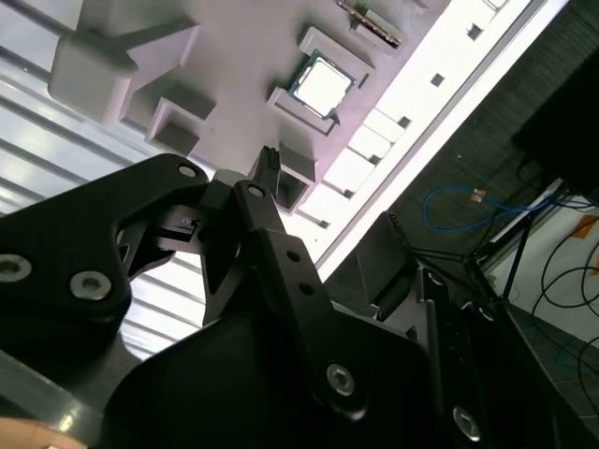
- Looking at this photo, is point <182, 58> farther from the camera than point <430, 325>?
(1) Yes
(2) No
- (1) Yes
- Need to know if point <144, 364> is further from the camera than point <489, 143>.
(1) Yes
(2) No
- (2) No
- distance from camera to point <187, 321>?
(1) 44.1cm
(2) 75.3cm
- (1) 44.1cm
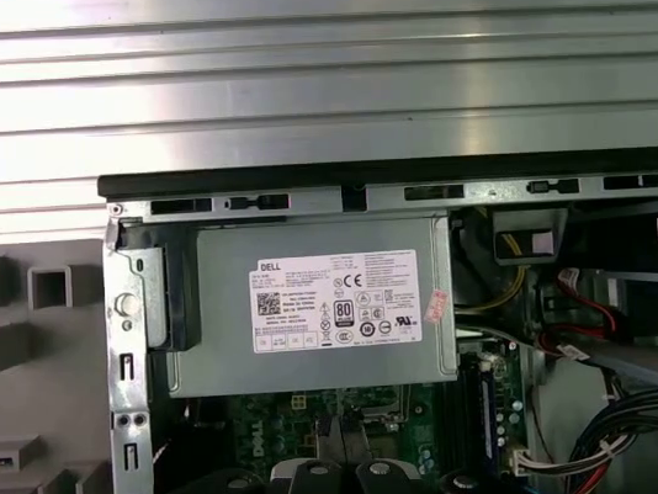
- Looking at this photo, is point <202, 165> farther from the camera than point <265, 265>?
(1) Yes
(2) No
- (1) Yes
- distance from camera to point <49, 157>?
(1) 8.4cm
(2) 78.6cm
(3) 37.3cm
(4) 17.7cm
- (3) 37.3cm
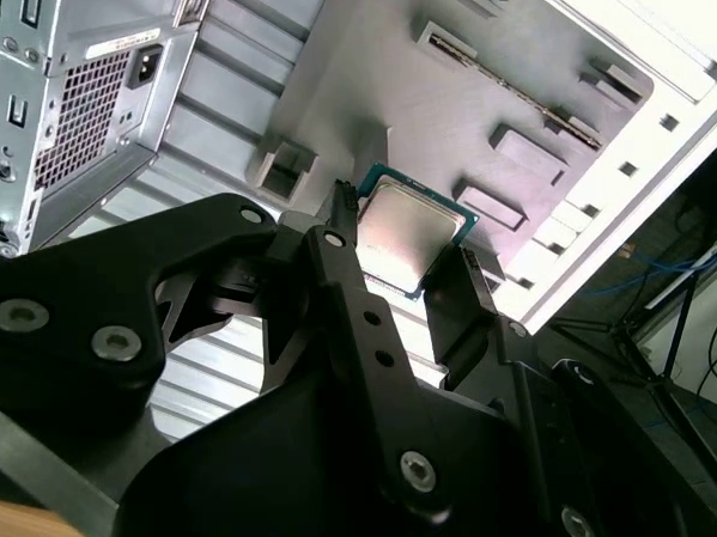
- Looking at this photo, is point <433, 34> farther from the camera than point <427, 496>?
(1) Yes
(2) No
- (1) Yes
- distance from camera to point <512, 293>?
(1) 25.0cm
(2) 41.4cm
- (2) 41.4cm
